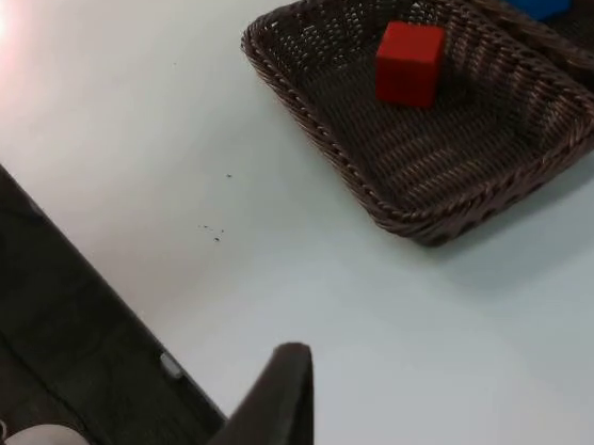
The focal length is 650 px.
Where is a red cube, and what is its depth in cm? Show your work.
Position in the image: (411, 49)
Opposite edges: (401, 104), (414, 25)
Size in pixels = √((414 - 401)² + (104 - 25)²) = 80 px
Real size ≈ 6.7 cm
Depth = focal length · real size / size in pixels = 650 · 6.7 / 80 = 54.4 cm
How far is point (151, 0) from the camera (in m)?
0.75
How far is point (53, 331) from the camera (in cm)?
135.5
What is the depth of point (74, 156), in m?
0.59
